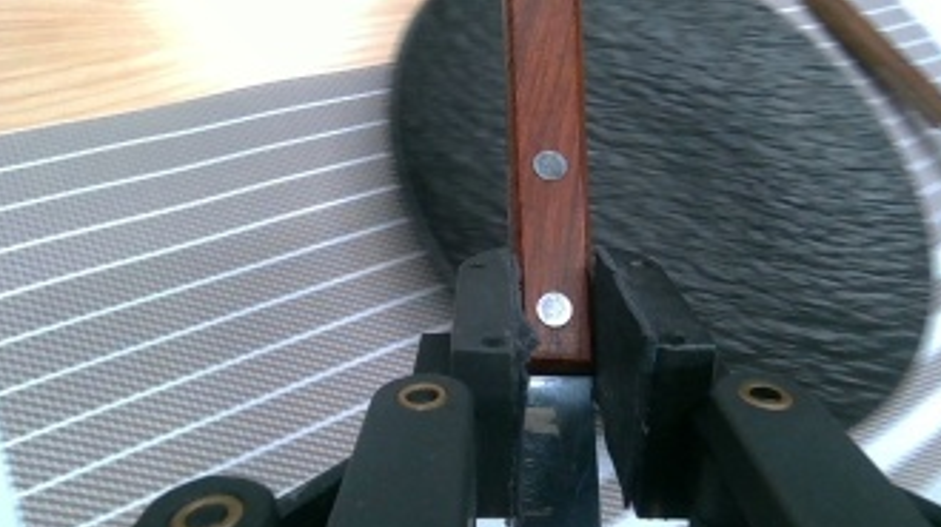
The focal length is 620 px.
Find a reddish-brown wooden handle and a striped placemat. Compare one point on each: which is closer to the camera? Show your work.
Reddish-brown wooden handle: pixel (551, 220), depth ≈ 9.9 cm
Striped placemat: pixel (203, 289), depth ≈ 17.3 cm
Compare the depths: 9.9 < 17.3
Closer to the camera: reddish-brown wooden handle
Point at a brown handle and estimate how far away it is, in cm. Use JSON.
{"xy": [845, 21], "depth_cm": 31.0}
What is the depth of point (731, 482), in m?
0.066
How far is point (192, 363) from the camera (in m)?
0.164
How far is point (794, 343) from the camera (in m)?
0.207
